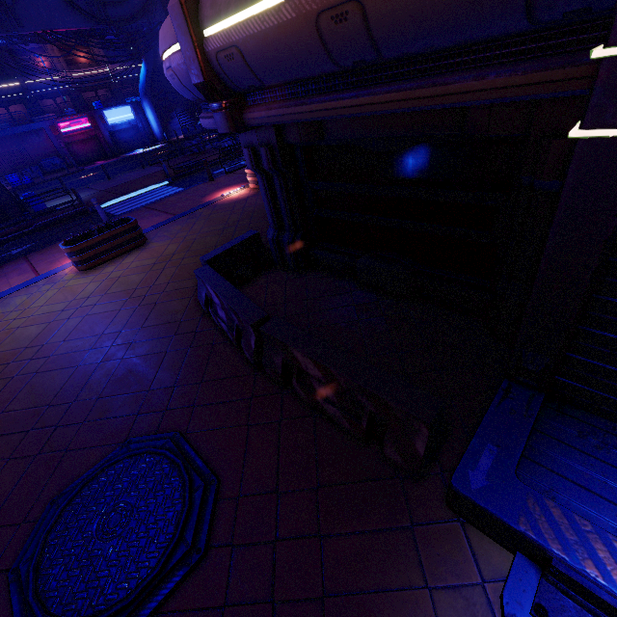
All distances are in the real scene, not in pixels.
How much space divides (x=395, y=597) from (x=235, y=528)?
1.60 metres

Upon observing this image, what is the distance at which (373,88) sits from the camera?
11.5 feet

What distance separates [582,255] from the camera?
2375 millimetres

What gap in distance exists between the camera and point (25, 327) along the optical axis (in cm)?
740

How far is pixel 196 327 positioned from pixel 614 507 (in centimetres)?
610

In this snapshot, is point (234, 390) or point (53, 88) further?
point (53, 88)

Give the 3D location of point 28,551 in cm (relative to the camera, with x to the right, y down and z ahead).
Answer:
(-299, 260, 329)

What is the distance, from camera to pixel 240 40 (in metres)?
3.87

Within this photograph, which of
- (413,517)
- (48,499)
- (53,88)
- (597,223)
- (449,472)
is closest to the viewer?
(597,223)

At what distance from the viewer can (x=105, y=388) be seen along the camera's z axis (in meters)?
5.21

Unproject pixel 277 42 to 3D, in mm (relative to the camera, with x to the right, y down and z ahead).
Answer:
(-365, -3091, 3590)

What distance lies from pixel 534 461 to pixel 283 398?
2.89 meters

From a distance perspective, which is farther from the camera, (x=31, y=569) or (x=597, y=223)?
(x=31, y=569)

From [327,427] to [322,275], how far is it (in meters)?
3.66

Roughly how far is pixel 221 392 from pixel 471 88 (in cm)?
471

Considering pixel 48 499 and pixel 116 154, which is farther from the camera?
pixel 116 154

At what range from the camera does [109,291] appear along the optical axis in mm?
8094

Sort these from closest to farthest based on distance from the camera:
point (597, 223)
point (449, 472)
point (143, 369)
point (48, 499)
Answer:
point (597, 223) < point (449, 472) < point (48, 499) < point (143, 369)

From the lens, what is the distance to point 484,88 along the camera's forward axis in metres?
2.79

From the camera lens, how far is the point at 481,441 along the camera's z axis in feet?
9.82

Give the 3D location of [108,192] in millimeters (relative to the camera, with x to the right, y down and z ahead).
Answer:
(-12411, -7208, 19141)

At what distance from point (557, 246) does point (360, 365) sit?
2.06m

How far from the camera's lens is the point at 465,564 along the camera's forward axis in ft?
8.68
